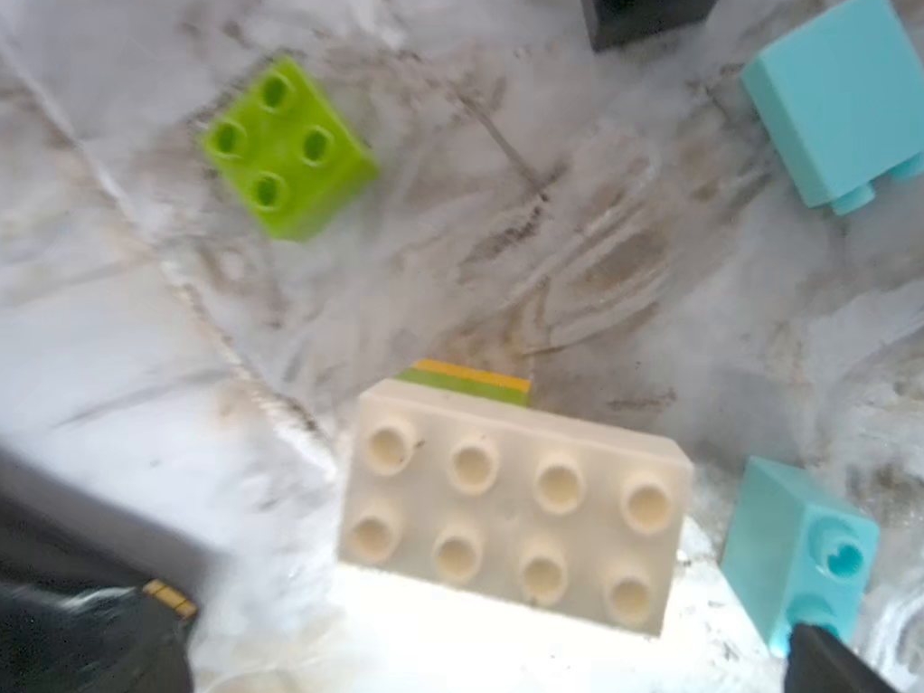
Q: If you ran np.fliplr on the photo, which side would the light-blue brick at (796, 551) appear on, left or right?
Options: right | left
A: left
Q: In standard image coordinates, where y grows downward, which of the light-blue brick at (796, 551) or the lime brick at (290, 147) has the smaller y value?
Options: the lime brick | the light-blue brick
A: the lime brick
Q: If the arm must grab whichever item is horizontally nearer the left edge of the image, which does it take, the lime brick at (290, 147) or the white brick at (509, 516)?
Options: the white brick | the lime brick
A: the lime brick
Q: If this photo were printed on thin paper and held up to a light, would the white brick at (509, 516) look to the right or left of the lime brick at (290, 147) when seen from the back?
Options: right | left
A: left
Q: Going by the picture, should the light-blue brick at (796, 551) be shifted right or left to make it less off-centre?
Options: left | right
A: left
